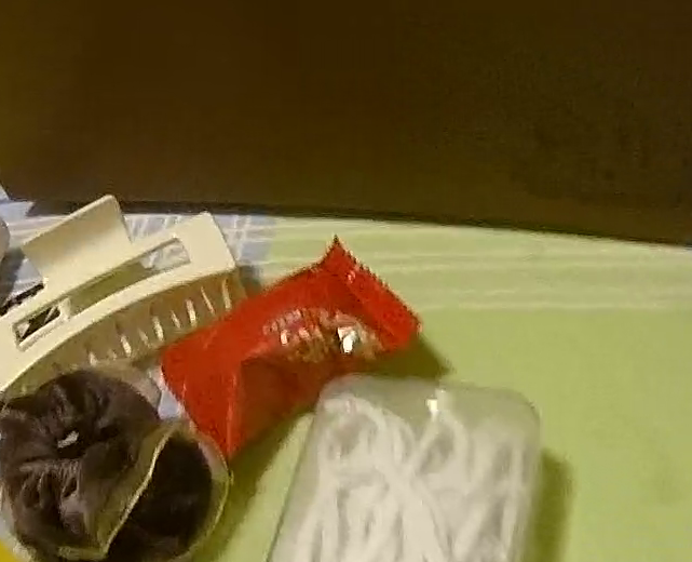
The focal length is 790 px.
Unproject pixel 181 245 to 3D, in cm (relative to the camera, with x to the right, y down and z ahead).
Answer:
(-5.3, -1.2, 25.8)

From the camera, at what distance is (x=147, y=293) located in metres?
0.244

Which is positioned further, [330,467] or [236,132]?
[236,132]

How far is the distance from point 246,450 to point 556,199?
0.412ft

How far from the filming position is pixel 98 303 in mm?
244

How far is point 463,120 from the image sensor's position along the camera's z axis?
243mm

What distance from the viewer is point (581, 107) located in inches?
8.92

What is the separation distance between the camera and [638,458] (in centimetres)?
20.7

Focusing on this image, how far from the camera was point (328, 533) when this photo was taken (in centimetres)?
17.9

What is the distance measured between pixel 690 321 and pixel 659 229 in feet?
0.115

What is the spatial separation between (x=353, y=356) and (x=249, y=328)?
0.099 ft

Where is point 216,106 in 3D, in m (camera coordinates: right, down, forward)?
(-0.043, -0.059, 0.263)

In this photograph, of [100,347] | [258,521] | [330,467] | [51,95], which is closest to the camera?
[330,467]

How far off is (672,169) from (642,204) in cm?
1.8

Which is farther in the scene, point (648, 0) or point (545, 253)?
point (545, 253)

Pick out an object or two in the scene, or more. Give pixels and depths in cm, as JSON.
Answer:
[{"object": "red snack packet", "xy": [289, 343], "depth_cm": 22.0}, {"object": "large brown open box", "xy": [438, 50], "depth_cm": 22.5}, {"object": "brown scrunchie", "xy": [94, 471], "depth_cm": 18.9}]

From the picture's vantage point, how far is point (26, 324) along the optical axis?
0.819ft

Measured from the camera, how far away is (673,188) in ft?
0.782
